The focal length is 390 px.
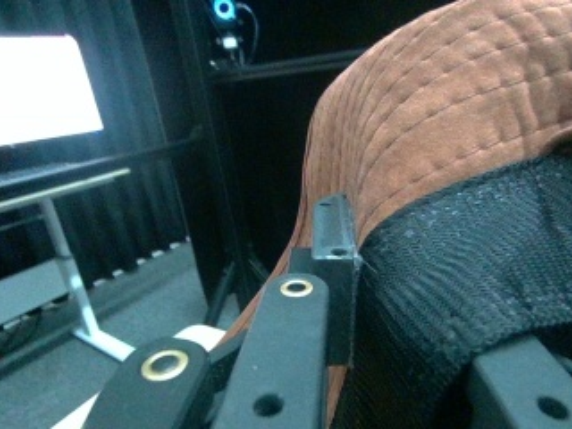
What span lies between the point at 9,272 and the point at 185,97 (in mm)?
1170

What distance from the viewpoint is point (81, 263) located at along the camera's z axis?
2.107 metres

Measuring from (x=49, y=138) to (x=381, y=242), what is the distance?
1627mm

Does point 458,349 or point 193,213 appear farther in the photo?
point 193,213

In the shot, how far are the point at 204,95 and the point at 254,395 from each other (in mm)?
1334

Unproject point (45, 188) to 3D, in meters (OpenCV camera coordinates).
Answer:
(-0.653, -0.071, 1.108)

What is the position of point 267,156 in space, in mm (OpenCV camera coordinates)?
(-64, -207, 1395)

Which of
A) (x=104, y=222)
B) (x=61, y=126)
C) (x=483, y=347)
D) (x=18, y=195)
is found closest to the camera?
(x=483, y=347)

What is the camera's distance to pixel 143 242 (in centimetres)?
237.4

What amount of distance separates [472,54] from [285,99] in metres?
1.238

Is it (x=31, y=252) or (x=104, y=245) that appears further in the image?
(x=104, y=245)

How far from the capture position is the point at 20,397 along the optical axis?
4.669ft

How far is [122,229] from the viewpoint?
2259 millimetres

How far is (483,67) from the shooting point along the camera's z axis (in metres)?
0.090

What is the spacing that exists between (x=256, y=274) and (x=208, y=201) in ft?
1.131

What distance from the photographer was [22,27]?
1.828 m

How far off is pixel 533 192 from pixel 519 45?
0.038 metres

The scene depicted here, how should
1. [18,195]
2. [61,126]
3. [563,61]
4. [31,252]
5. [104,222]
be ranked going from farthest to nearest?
[104,222], [31,252], [61,126], [18,195], [563,61]

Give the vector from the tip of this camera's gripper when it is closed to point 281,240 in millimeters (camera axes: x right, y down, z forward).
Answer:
(-34, 94, 1401)

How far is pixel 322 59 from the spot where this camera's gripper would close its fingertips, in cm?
102.9

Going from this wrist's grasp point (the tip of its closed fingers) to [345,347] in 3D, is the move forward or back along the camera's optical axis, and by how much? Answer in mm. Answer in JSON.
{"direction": "back", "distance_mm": 28}

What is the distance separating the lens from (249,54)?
1314 mm

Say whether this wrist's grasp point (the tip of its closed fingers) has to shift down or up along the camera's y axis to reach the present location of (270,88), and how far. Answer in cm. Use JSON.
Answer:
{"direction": "up", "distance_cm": 42.2}

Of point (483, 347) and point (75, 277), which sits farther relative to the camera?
point (75, 277)

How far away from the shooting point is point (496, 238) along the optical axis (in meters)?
0.070

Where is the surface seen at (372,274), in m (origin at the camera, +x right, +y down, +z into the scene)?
(0.018, 0.013, 0.081)

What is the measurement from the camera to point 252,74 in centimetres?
118.5
